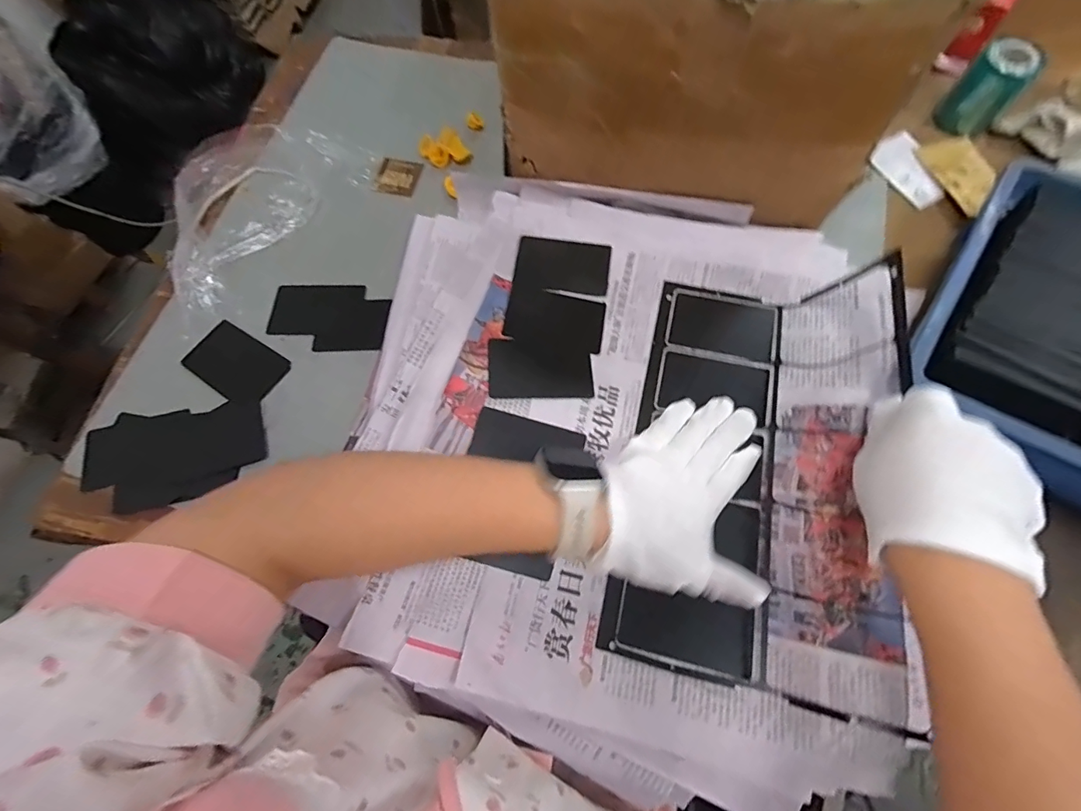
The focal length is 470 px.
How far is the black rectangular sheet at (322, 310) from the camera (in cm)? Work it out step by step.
Edges: (273, 303), (363, 302)
Actual span ≈ 8.4 cm
Apparent span = √((363 - 273)² + (303 - 302)²) = 90 px
Depth = focal length × actual span / apparent span = 470 × 8.4 / 90 = 43.9 cm
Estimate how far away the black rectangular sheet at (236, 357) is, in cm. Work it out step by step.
Edges: (203, 337), (272, 390)
Actual span ≈ 7.7 cm
Apparent span = √((272 - 203)² + (390 - 337)²) = 87 px
Depth = focal length × actual span / apparent span = 470 × 7.7 / 87 = 41.6 cm
